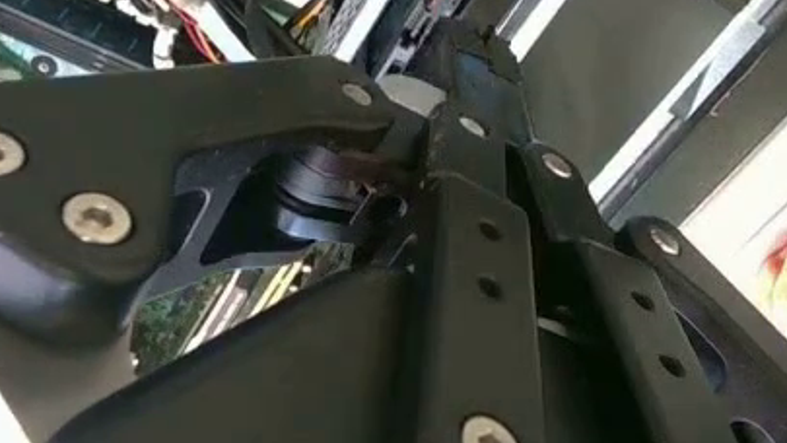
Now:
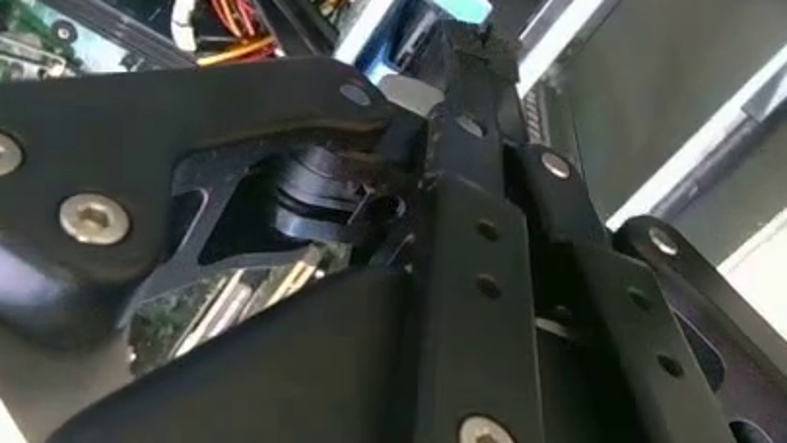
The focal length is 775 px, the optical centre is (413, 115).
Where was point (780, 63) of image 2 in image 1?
[697, 71]
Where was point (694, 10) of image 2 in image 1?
[628, 10]
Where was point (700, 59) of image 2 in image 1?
[635, 57]
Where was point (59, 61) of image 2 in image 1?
hidden
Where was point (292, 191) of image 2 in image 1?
moved
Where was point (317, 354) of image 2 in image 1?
on the gripper
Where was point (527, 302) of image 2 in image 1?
on the gripper
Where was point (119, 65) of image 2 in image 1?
hidden
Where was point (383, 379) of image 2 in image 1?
on the gripper
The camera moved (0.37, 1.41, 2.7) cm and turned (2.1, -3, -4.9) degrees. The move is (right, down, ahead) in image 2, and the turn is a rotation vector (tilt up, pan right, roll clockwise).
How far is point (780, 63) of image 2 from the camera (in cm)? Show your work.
Same point in image 1: (697, 71)
Lens distortion: small
Without the rotation = (697, 71) rotated by (-2.1, 3, 4.9) degrees = (745, 125)
Shift in y = 125 - 63 = 62 px
Pixels from centre = 125 - 115 = 10 px
Depth = (focal length * move down - pixels from centre * move ahead) / shift = (775 * 1.41 - 10 * 2.7) / 62 = (1092.75 - 27) / 62 = 1065.75 / 62 = 17.2 cm
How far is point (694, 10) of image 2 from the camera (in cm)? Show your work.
Same point in image 1: (628, 10)
Lens distortion: small
Without the rotation = (628, 10) rotated by (-2.1, 3, 4.9) degrees = (679, 58)
Shift in y = 58 - 10 = 48 px
Pixels from centre = 58 - 115 = -57 px
Depth = (focal length * move down - pixels from centre * move ahead) / shift = (775 * 1.41 - (-57) * 2.7) / 48 = (1092.75 - (-153.9)) / 48 = 1246.65 / 48 = 26.0 cm
